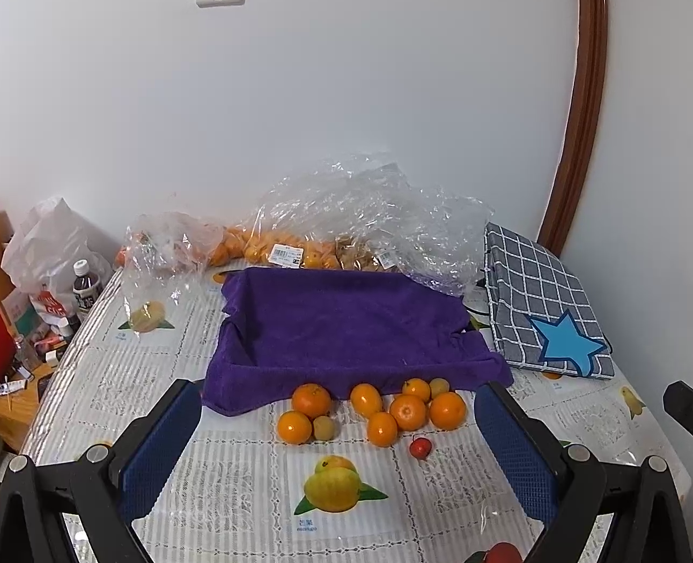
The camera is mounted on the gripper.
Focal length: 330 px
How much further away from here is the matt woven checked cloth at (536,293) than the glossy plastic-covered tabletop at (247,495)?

0.30 m.

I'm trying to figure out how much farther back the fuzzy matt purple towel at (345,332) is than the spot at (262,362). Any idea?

0.07 m.

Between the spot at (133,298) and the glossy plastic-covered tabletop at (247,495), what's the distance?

0.32 m.

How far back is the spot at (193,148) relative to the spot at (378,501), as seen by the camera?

0.29 m.

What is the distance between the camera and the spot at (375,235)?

0.58 m.

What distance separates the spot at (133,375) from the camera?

0.33 m.

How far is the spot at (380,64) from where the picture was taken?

0.52 m.

